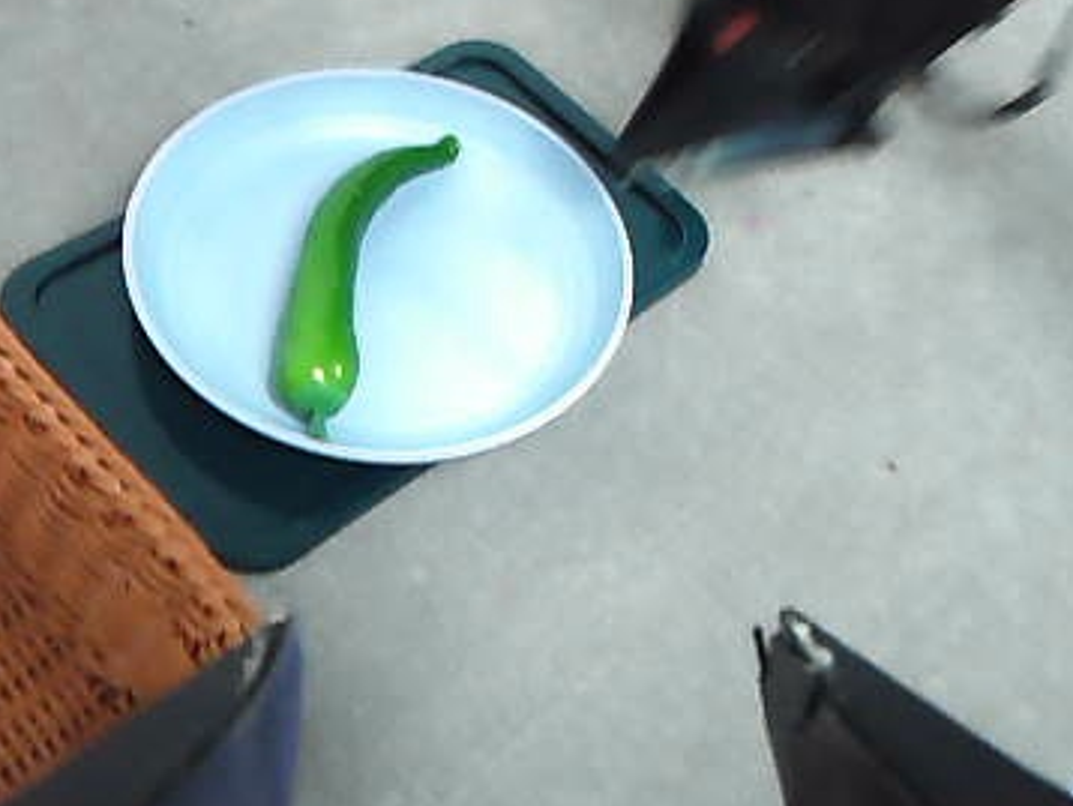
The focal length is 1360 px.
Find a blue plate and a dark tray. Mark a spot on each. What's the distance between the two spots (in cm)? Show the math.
Blue plate: at (493, 280), depth ≈ 57.1 cm
Dark tray: at (265, 501), depth ≈ 49.4 cm
Offset in the image plane ≈ 11.8 cm
Depth offset = 57.1 − 49.4 = 7.7 cm
Total distance = √(offset in the image plane² + depth offset²) = √(11.8² + 7.7²) = 14.1 cm
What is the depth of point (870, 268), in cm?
62.1
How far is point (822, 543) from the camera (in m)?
0.532
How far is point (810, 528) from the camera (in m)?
0.535
